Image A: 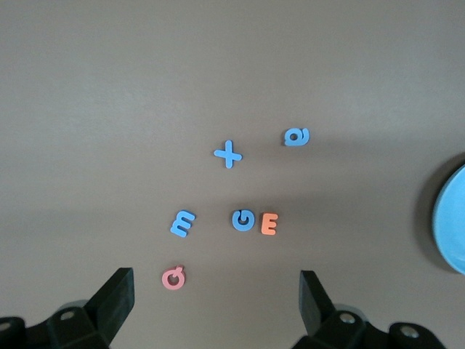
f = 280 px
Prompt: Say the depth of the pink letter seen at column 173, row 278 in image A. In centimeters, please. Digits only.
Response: 42

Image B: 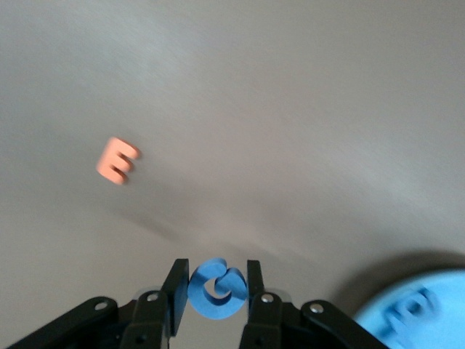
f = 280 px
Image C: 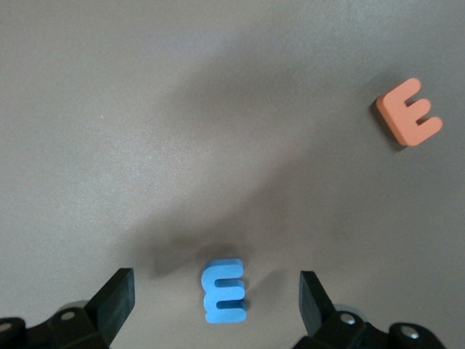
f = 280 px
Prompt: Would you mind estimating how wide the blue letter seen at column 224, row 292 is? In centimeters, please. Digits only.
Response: 2

